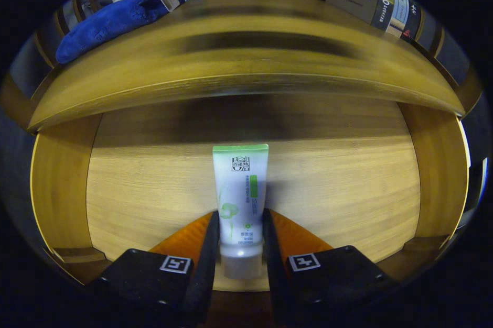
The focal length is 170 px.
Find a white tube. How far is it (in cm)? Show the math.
Location: (239, 160)
Opposite edges: (218, 211), (263, 211)
Size in the image = 263 - 218 = 45 px
Physical size ≈ 3.5 cm
Depth = focal length * physical size / size in the image = 170 * 3.5 / 45 = 13.2 cm
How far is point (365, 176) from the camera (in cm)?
16.4
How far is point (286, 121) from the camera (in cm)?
19.4
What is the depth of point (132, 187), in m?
0.173
